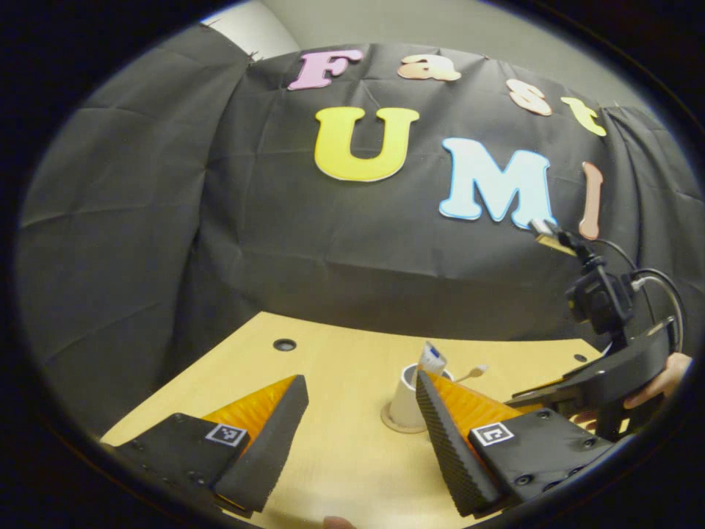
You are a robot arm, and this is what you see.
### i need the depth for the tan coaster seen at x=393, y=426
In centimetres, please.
roughly 31.4 centimetres

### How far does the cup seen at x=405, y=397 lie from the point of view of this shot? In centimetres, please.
roughly 31.0 centimetres

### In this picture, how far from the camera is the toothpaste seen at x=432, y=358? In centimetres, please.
roughly 28.8 centimetres

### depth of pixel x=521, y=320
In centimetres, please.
roughly 63.5 centimetres

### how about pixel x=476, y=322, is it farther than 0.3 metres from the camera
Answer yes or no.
yes

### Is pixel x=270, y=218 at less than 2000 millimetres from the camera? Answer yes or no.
yes

